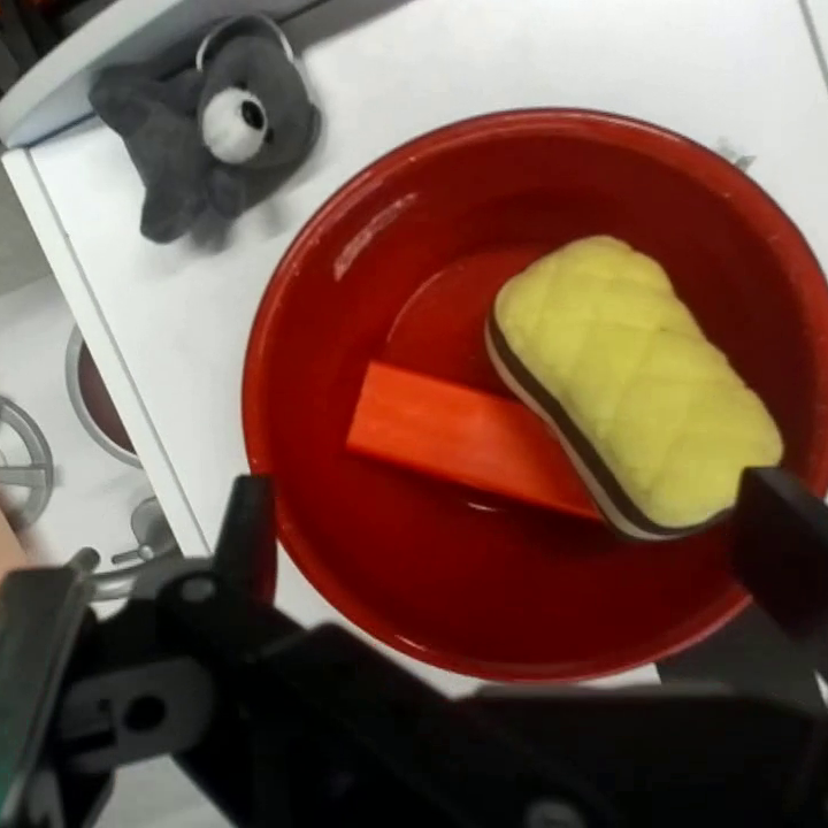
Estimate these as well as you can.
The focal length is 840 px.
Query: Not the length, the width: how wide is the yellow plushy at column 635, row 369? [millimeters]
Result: 48
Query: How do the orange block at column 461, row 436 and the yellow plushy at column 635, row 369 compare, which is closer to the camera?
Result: yellow plushy
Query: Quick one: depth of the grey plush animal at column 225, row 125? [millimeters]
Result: 233
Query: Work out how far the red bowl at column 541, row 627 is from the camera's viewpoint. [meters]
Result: 0.252
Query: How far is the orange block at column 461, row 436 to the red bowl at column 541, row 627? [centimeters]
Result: 6.2
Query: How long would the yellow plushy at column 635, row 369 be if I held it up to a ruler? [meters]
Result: 0.084
